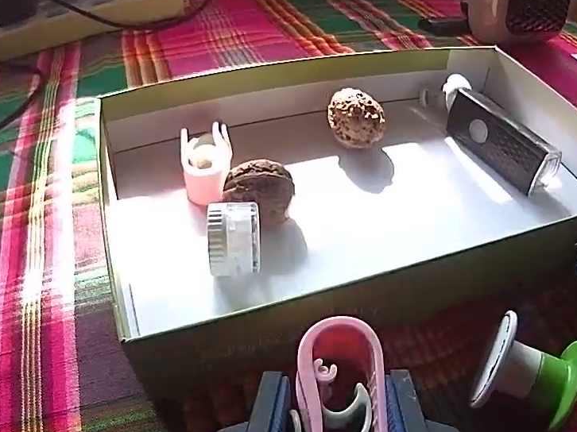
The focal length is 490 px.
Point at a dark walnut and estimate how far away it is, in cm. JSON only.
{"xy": [264, 183], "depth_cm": 19.3}
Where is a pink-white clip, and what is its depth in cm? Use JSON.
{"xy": [348, 341], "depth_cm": 12.5}
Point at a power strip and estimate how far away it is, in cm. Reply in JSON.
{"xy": [145, 0], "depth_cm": 35.3}
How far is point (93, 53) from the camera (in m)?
0.327
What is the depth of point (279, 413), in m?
0.100
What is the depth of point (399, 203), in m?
0.225
